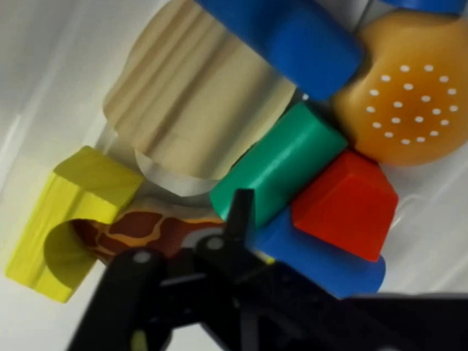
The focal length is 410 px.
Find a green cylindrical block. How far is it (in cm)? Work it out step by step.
Position in the image: (283, 159)
Endpoints: (251, 146), (297, 192)
Size in the image = √((297 − 251)² + (192 − 146)²) = 65 px
True size ≈ 2.8 cm
Depth = focal length × true size / size in the image = 410 × 2.8 / 65 = 17.7 cm
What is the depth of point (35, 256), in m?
0.172
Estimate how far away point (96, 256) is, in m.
0.195
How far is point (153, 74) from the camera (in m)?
0.164
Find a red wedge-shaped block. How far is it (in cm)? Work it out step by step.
Position in the image: (349, 203)
Endpoints: (329, 243), (368, 158)
Size in the image = √((368 − 329)² + (243 − 158)²) = 94 px
True size ≈ 4.0 cm
Depth = focal length × true size / size in the image = 410 × 4.0 / 94 = 17.4 cm
